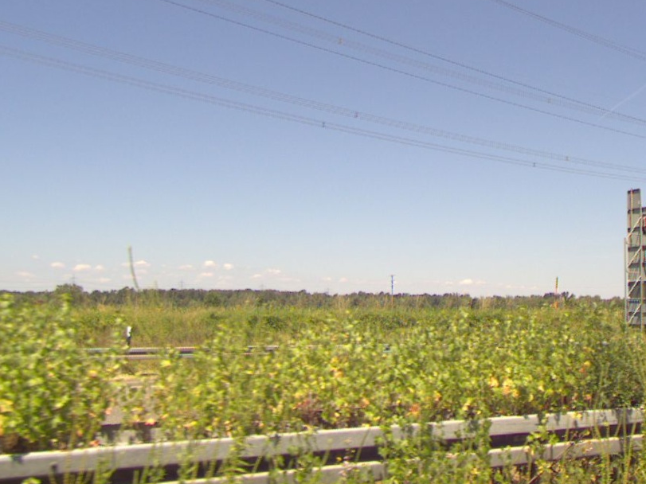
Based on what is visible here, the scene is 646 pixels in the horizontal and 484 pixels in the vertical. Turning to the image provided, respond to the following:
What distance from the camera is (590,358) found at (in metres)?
5.15

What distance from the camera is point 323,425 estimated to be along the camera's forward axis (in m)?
4.22

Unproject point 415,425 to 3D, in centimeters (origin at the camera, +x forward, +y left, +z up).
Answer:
(448, -54, -102)

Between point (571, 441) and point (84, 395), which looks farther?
point (571, 441)

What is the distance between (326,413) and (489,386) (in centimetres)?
102

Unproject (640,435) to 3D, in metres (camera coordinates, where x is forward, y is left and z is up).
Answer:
(4.39, -1.86, -1.08)

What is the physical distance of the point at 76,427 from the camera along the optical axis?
3.83 m

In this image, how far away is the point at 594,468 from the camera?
401 cm

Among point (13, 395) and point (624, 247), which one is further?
point (624, 247)

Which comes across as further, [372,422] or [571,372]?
[571,372]

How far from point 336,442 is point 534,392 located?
1.65 meters

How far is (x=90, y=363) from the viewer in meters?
3.89

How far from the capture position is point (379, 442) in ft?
14.2

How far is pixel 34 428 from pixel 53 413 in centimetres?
10

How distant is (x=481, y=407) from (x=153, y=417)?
1890mm

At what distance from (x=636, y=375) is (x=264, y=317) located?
923 inches

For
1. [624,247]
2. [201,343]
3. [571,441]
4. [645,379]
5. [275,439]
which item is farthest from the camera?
[624,247]

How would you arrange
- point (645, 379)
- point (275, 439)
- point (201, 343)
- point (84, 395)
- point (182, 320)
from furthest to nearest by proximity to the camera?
point (182, 320) → point (645, 379) → point (201, 343) → point (84, 395) → point (275, 439)

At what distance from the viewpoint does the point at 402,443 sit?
4240 millimetres

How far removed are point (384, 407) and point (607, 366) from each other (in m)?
1.70

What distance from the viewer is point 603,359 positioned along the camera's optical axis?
509 cm

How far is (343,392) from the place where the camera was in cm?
457

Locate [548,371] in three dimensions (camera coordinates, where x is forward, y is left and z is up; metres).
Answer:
(4.93, -1.46, -0.80)
